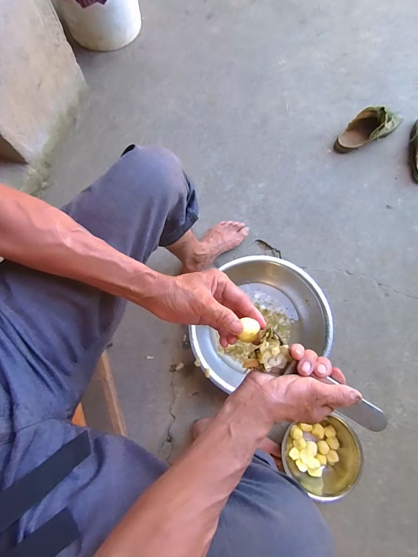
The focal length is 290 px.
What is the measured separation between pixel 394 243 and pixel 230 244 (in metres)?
0.52

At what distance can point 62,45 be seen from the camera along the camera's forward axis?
827 mm

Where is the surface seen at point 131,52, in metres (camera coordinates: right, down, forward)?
(-0.286, -0.834, 1.051)

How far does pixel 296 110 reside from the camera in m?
0.99

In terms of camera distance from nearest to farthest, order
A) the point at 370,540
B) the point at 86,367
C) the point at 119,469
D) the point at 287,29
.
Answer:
1. the point at 119,469
2. the point at 86,367
3. the point at 370,540
4. the point at 287,29

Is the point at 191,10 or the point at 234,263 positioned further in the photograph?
the point at 191,10

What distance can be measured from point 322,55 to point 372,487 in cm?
139.7

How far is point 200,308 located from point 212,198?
64.1cm

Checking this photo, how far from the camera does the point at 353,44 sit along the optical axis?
3.541ft

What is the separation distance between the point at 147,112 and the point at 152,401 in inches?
37.36

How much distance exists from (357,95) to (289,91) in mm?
243

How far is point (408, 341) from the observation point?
80.8 cm

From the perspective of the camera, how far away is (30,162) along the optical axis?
0.84m

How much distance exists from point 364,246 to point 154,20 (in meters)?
1.15

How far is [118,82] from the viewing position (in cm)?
103.1

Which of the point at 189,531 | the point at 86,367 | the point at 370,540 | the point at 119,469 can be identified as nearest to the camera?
the point at 189,531

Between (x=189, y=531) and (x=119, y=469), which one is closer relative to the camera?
(x=189, y=531)

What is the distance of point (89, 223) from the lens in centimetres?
37.6

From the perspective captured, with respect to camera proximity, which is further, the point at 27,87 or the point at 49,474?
the point at 27,87

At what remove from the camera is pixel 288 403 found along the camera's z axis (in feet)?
1.04

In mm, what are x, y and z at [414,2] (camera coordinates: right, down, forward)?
(839, -1126, 1164)

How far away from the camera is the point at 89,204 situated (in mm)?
377

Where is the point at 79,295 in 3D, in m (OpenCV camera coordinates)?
(-0.182, 0.024, 0.400)
